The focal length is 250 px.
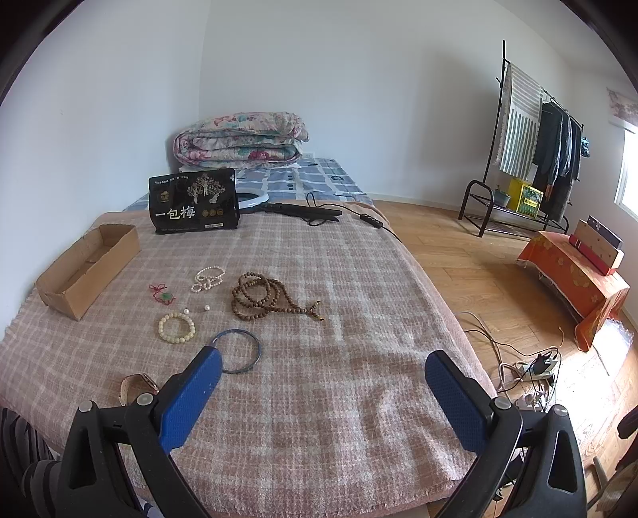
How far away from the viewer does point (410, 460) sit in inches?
7.51

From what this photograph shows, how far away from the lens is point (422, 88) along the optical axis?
135.6 cm

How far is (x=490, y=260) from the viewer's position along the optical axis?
129.3 cm

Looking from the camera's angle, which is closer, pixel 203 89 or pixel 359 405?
pixel 359 405

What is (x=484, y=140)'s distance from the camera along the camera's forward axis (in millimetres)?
1591

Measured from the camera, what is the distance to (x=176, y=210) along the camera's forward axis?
51.8cm

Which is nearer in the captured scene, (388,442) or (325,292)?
(388,442)

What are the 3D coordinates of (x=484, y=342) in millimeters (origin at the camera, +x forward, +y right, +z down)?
(783, 640, 255)

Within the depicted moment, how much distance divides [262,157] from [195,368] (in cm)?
132.8

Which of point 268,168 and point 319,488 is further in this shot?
point 268,168

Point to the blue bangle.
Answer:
(238, 351)

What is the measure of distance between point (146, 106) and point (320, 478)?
1392mm

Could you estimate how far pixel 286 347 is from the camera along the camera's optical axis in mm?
308

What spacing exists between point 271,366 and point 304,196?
0.697 m

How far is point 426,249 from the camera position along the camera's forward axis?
1314mm

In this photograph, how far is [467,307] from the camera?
0.939m

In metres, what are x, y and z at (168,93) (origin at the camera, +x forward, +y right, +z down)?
(0.846, -0.832, -0.996)

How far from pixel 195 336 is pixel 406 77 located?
6.724 feet
